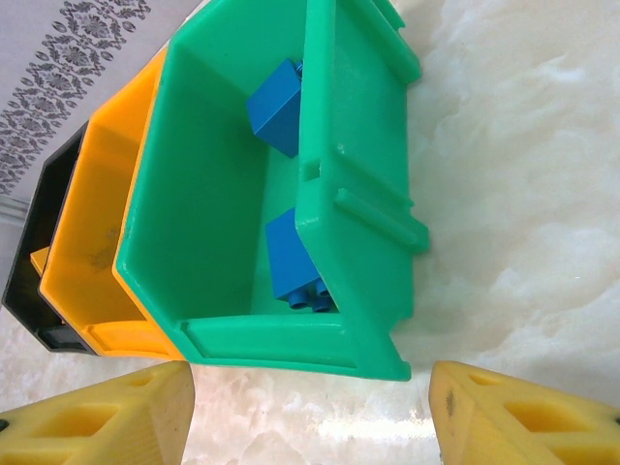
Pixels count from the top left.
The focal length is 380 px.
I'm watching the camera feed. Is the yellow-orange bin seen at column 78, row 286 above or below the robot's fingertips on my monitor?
Above.
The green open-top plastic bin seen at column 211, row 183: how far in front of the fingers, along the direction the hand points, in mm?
~137 mm.
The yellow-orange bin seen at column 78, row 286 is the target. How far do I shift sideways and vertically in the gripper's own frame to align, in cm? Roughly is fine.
Left: 16 cm; down: 7 cm.
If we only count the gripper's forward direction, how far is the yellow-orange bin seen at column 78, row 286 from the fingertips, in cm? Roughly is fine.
~15 cm.
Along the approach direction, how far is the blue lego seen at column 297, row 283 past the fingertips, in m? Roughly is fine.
~0.06 m.
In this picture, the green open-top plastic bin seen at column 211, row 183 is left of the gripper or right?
Left.
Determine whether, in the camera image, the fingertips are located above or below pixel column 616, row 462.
Above.
